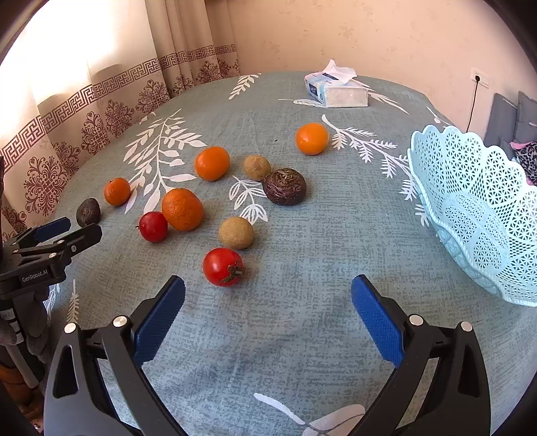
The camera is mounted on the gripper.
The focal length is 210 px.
open gripper how much for the red tomato at (222, 264)?
(A) 0.169 metres
(B) 0.050 metres
(C) 0.092 metres
(D) 0.027 metres
D
Is the red tomato at (222, 264) nearer the camera than the tissue box, or is it the reverse?
(A) the tissue box
(B) the red tomato
B
Length of the straight line joining the red tomato at (222, 264) and the tissue box at (331, 91)?
(A) 0.341 metres
(B) 0.232 metres
A
